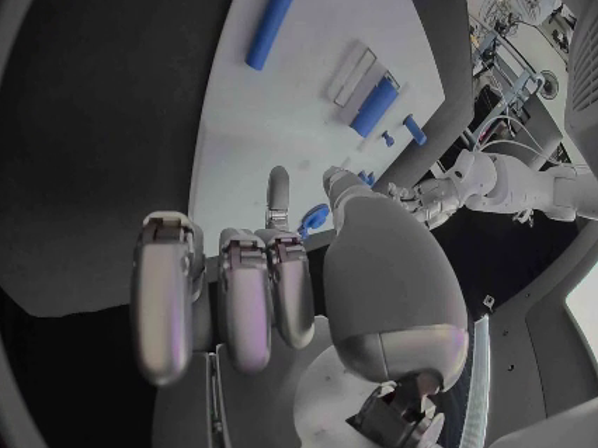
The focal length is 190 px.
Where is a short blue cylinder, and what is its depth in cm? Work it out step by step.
Location: (383, 94)
Edge pixels: (356, 131), (392, 83)
Size in pixels = √((392 − 356)² + (131 − 83)²) = 60 px
Actual size ≈ 5.9 cm
Distance from the camera = focal length × actual size / size in pixels = 190 × 5.9 / 60 = 18.7 cm
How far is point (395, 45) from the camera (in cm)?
16.7
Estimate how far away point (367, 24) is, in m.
0.137
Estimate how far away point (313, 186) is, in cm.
30.2
